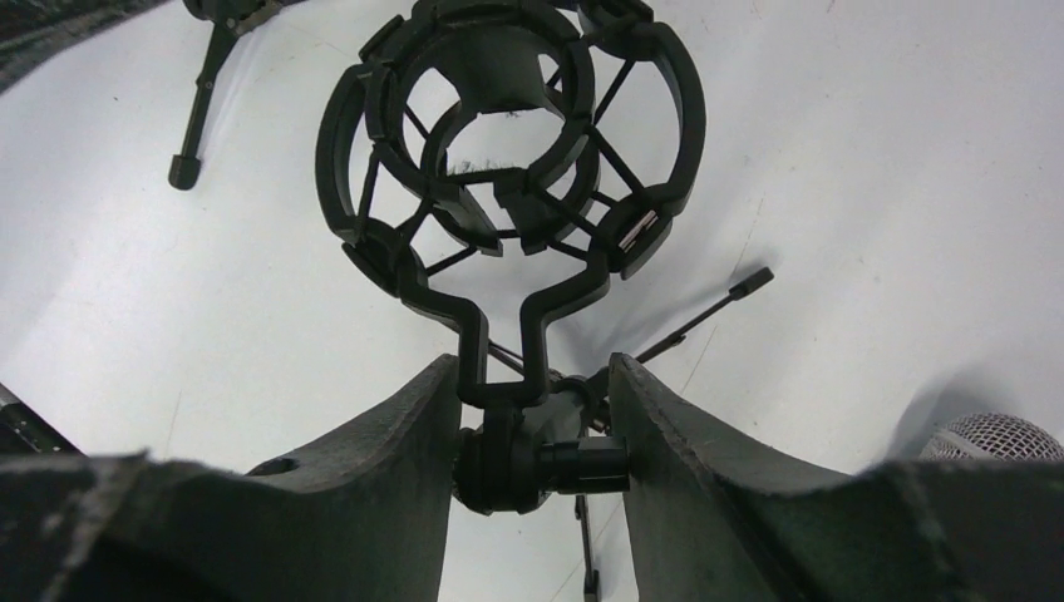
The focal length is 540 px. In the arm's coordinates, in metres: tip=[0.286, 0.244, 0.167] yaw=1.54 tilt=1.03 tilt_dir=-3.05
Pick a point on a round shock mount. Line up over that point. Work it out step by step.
Round shock mount: at (456, 34)
Spot straight below the gripper: (587, 370)
Gap right in the image ≈ -0.012 m
Gap up in the image ≈ 0.078 m
Image right, in the arm's axes = (cos(yaw), sin(yaw)) = (cos(1.54), sin(1.54)) = (0.031, 1.000)
Image up, in the arm's axes = (-sin(yaw), cos(yaw)) = (-1.000, 0.031)
Move = gap right × image right + gap up × image up = -0.012 × (0.031, 1.000) + 0.078 × (-1.000, 0.031) = (-0.078, -0.010) m
New position = tip + move = (0.286, 0.244) + (-0.078, -0.010) = (0.208, 0.234) m
Length of the move = √((-0.078)² + (-0.010)²) = 0.079 m
Lined up before moving (within 0.02 m)? 0.079 ≥ 0.02, so no
